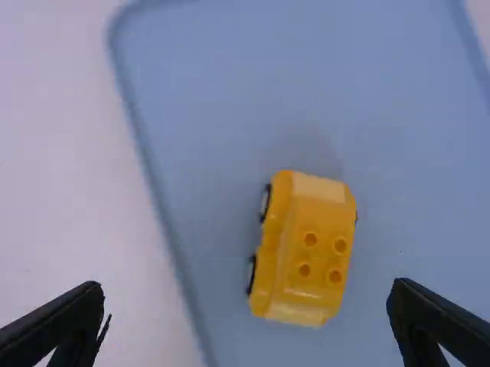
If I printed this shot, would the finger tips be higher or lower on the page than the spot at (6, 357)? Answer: Higher
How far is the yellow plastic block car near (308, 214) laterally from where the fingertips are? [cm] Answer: 3.4 to the right
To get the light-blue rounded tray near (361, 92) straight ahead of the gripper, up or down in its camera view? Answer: up
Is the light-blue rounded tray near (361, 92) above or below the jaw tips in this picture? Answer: Above
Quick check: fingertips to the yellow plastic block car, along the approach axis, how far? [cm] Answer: 7.5
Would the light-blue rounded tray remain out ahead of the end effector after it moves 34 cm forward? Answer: No
